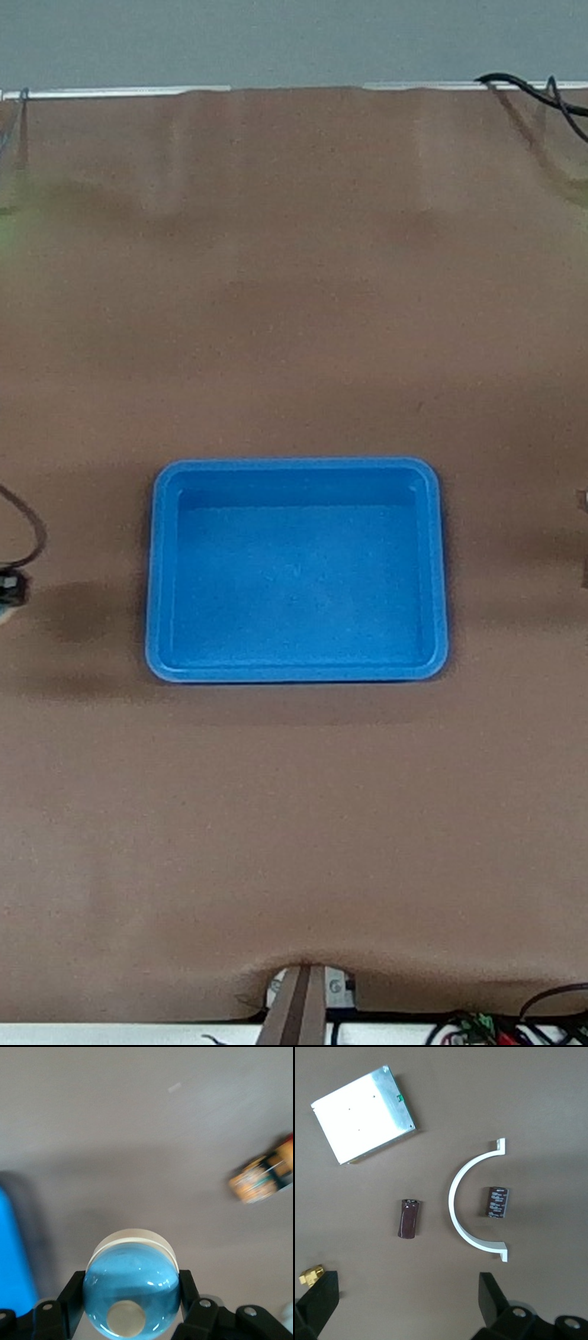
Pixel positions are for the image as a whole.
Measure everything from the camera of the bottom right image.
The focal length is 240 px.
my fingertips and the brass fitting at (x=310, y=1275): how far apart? Approx. 332 mm
